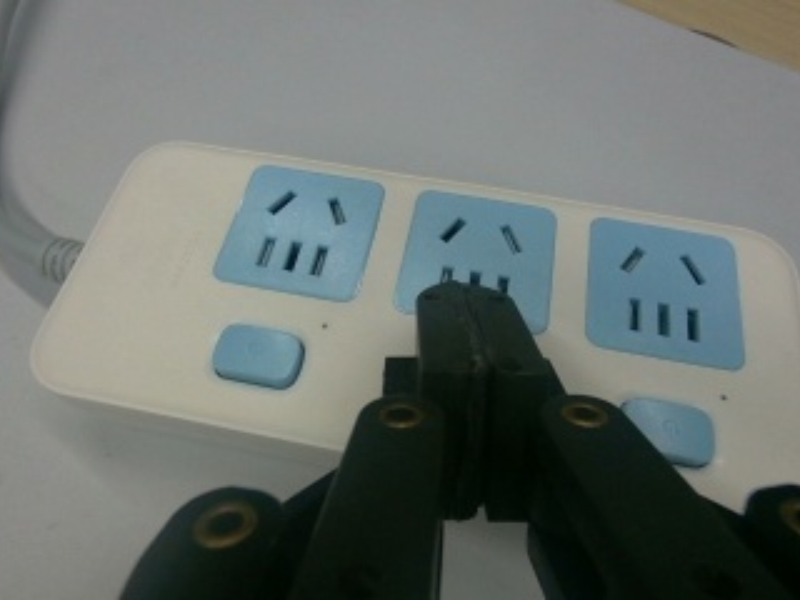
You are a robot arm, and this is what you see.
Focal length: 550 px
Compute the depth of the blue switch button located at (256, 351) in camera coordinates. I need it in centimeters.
Around 11.3 centimeters.
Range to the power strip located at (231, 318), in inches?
4.6 inches, roughly.
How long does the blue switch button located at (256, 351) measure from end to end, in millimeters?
About 18 millimeters, I think.
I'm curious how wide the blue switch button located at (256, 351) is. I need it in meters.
Roughly 0.012 meters.
